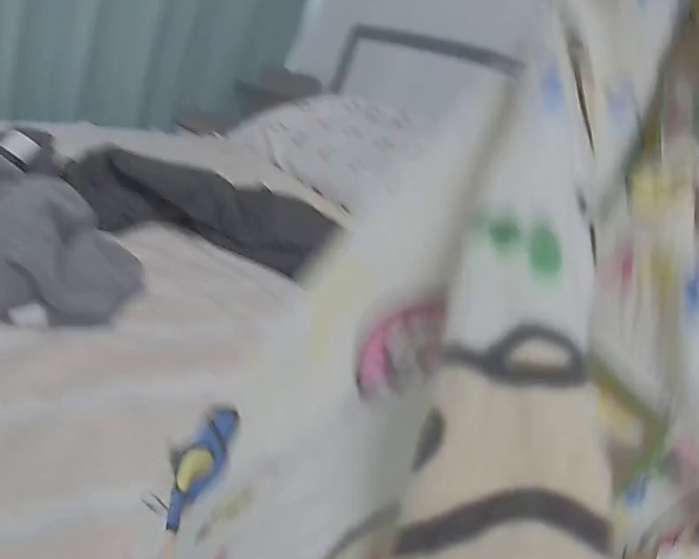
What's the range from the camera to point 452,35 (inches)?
The camera is 46.5 in from point 452,35.
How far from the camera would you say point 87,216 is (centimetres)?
It's roughly 36.2 cm from the lens.
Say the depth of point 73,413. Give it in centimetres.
Roughly 23.6 cm.
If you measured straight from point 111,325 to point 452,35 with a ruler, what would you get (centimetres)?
Close to 118.6 cm.
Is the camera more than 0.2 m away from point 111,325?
Yep
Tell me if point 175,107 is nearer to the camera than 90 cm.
Nope
